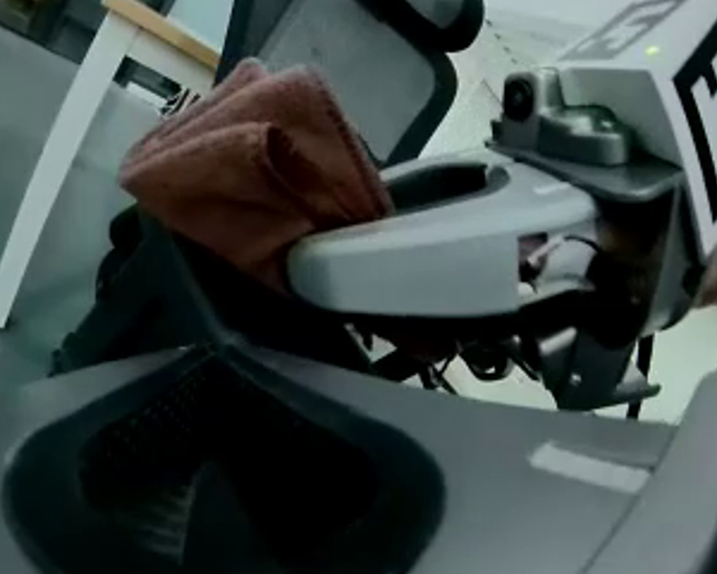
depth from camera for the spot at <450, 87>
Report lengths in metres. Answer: 0.69 metres
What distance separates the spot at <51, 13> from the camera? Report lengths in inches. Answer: 56 inches
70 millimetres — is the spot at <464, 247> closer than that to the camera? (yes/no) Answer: No
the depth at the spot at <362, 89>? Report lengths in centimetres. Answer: 54 centimetres
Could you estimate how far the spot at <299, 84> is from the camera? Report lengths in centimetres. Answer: 11 centimetres
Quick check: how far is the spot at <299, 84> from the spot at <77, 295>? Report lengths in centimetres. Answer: 99 centimetres
